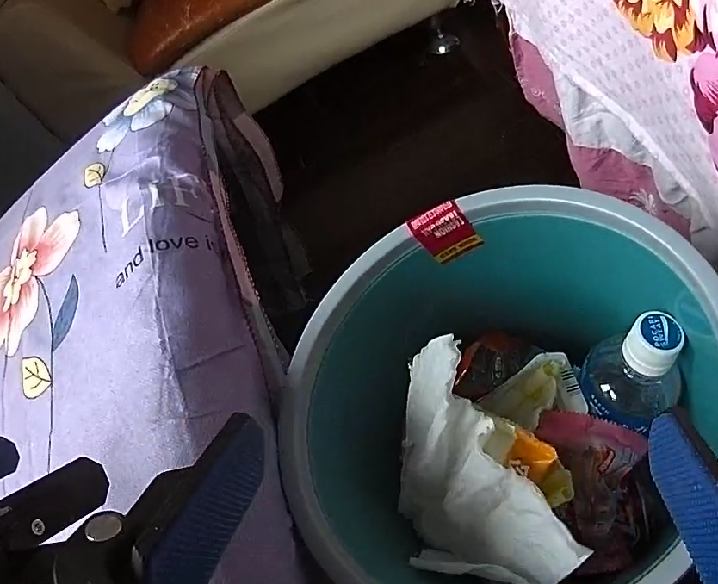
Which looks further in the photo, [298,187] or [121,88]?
[298,187]

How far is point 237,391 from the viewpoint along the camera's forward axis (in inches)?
10.27

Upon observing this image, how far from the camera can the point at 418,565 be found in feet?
0.858

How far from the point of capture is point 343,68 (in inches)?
46.94

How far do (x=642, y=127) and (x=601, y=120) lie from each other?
0.304 ft

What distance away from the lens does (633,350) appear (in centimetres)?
25.1

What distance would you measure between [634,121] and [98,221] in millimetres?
418

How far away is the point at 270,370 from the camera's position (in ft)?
0.988

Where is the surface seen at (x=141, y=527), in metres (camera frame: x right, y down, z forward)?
(-0.038, 0.039, 0.077)

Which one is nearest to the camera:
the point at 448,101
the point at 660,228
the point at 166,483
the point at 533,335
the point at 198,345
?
the point at 166,483

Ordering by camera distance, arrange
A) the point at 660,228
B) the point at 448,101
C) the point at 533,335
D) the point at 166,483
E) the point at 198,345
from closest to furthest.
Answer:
the point at 166,483 < the point at 660,228 < the point at 198,345 < the point at 533,335 < the point at 448,101

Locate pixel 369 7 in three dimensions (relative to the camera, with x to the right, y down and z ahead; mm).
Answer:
(2, -554, 933)

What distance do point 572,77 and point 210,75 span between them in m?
0.364

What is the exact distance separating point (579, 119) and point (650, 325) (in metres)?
0.256

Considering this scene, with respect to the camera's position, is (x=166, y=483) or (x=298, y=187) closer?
(x=166, y=483)

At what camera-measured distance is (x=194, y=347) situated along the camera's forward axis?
270 mm

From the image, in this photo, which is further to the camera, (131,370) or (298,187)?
(298,187)

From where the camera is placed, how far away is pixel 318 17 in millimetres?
918

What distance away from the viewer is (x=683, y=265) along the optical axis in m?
0.212

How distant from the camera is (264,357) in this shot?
30.4 cm

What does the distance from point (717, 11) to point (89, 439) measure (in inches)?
15.84

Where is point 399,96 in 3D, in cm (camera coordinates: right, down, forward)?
(7.9, -43.3, 111.5)
